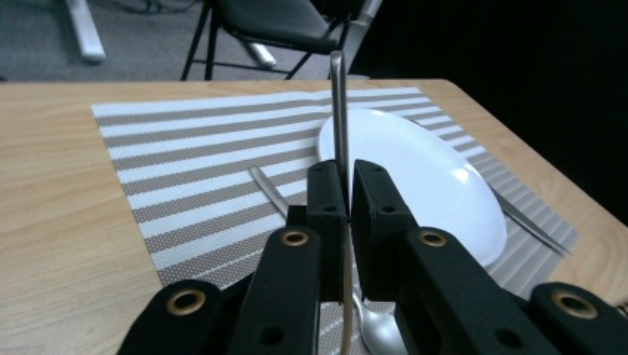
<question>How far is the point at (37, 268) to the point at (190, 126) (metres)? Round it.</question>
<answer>around 0.14 metres</answer>
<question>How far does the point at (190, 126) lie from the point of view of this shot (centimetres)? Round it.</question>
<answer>around 27 centimetres</answer>
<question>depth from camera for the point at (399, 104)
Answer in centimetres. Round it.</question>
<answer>around 45 centimetres</answer>
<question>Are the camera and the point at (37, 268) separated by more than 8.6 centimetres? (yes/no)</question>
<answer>yes</answer>
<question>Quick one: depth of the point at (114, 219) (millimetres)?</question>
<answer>around 193 millimetres</answer>
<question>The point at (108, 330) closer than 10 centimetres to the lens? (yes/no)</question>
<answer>no</answer>
